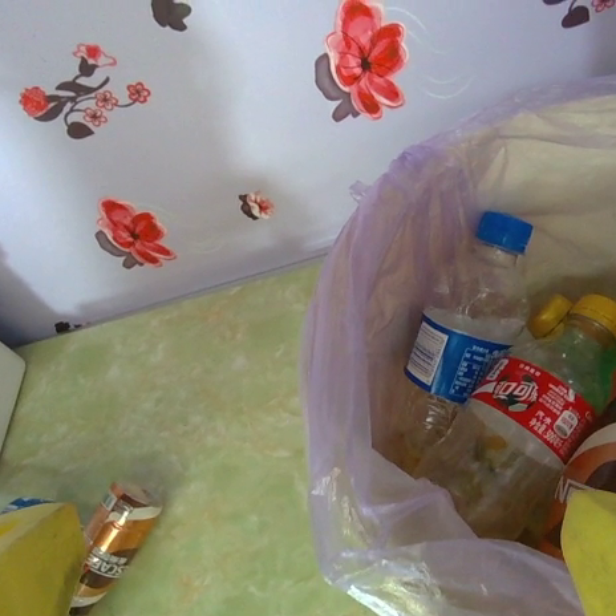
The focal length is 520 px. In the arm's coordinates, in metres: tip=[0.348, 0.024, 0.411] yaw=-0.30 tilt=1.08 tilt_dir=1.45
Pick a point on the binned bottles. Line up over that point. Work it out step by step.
Binned bottles: at (534, 398)
Spot straight below the gripper: (412, 587)
Error right in the image ≈ 0.058 m
Error up in the image ≈ 0.093 m
Image right, in the arm's axes = (cos(yaw), sin(yaw)) = (cos(-0.30), sin(-0.30)) = (0.955, -0.296)
Image up, in the arm's axes = (-sin(yaw), cos(yaw)) = (0.296, 0.955)
Move = error right × image right + error up × image up = 0.058 × (0.955, -0.296) + 0.093 × (0.296, 0.955) = (0.083, 0.072) m
Target = tip + move = (0.348, 0.024) + (0.083, 0.072) = (0.431, 0.096) m
Distance to move = √(0.083² + 0.072²) = 0.110 m
Lined up before the move (within 0.02 m)? 0.110 ≥ 0.02, so no
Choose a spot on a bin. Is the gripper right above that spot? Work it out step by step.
Bin: at (335, 398)
Spot straight below the gripper: (412, 587)
Error right in the image ≈ -0.024 m
Error up in the image ≈ 0.071 m
Image right, in the arm's axes = (cos(yaw), sin(yaw)) = (cos(-0.30), sin(-0.30)) = (0.955, -0.296)
Image up, in the arm's axes = (-sin(yaw), cos(yaw)) = (0.296, 0.955)
Move = error right × image right + error up × image up = -0.024 × (0.955, -0.296) + 0.071 × (0.296, 0.955) = (-0.002, 0.075) m
Target = tip + move = (0.348, 0.024) + (-0.002, 0.075) = (0.346, 0.099) m
Distance to move = √((-0.002)² + 0.075²) = 0.075 m
Lined up (within 0.02 m)? 0.075 ≥ 0.02, so no
